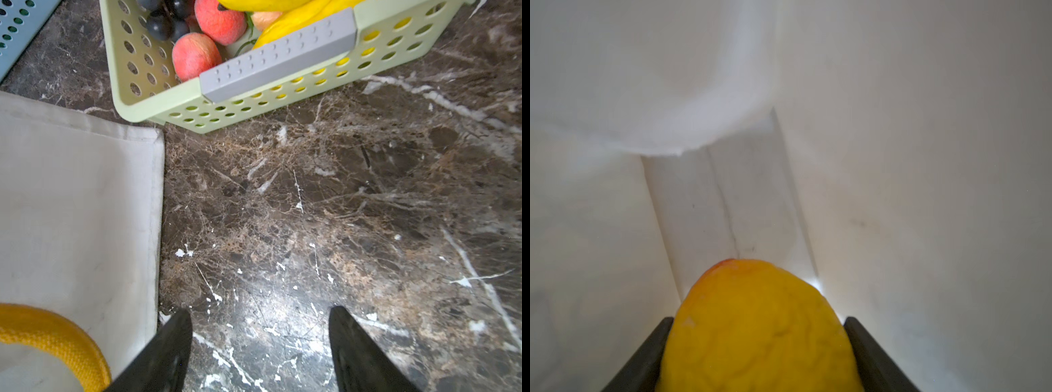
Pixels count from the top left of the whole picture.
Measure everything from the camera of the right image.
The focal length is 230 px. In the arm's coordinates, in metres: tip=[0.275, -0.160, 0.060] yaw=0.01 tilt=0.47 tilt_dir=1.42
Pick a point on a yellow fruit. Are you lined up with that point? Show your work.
Yellow fruit: at (753, 351)
Where the gripper would land: (750, 287)
Gap right in the image ≈ -0.004 m
Gap up in the image ≈ 0.014 m, ignoring height (the point only appears below the landing spot because of the viewpoint)
Image right, in the arm's axes = (cos(yaw), sin(yaw)) = (cos(0.01), sin(0.01)) = (1.000, 0.010)
Image up, in the arm's axes = (-sin(yaw), cos(yaw)) = (-0.010, 1.000)
Move = gap right × image right + gap up × image up = -0.004 × (1.000, 0.010) + 0.014 × (-0.010, 1.000) = (-0.004, 0.014) m
Target = tip + move = (0.275, -0.160) + (-0.004, 0.014) = (0.271, -0.146) m
Distance to move = √((-0.004)² + 0.014²) = 0.015 m
Lined up (within 0.02 m)? 0.015 < 0.02, so yes
